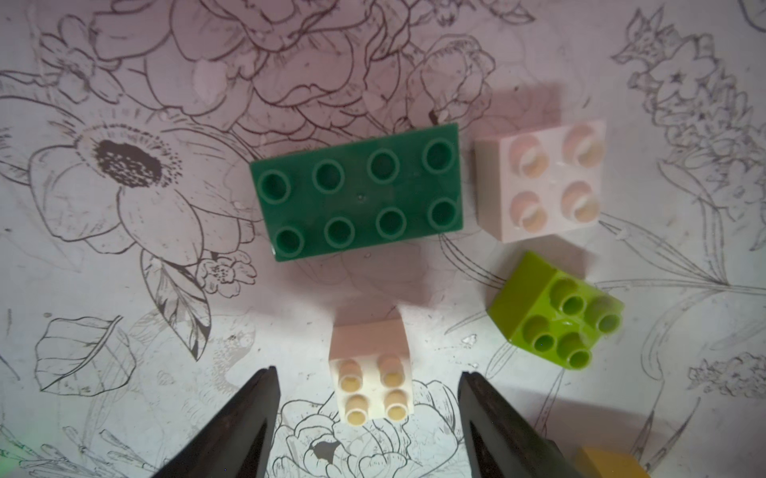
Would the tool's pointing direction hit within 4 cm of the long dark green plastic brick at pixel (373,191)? No.
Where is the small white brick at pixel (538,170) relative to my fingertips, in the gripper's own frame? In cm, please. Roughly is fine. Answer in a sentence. It's 5 cm to the right, 7 cm up and 2 cm forward.
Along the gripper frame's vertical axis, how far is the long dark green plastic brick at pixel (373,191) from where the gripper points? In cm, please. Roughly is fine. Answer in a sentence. Go 6 cm up.
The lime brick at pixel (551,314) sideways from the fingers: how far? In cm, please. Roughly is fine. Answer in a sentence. My estimate is 7 cm to the right.
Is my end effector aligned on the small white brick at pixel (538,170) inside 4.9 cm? No.
